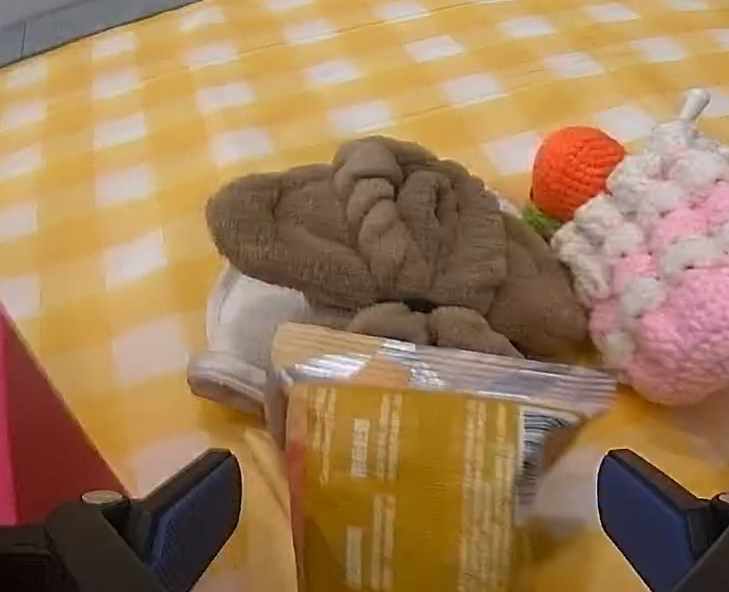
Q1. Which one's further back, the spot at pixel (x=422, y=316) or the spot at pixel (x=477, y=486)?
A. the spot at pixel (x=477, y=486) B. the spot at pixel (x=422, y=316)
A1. B. the spot at pixel (x=422, y=316)

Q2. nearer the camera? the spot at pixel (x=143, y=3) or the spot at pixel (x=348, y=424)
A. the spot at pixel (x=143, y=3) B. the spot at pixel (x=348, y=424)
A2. B. the spot at pixel (x=348, y=424)

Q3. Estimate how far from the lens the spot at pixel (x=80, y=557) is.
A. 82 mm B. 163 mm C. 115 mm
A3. A. 82 mm

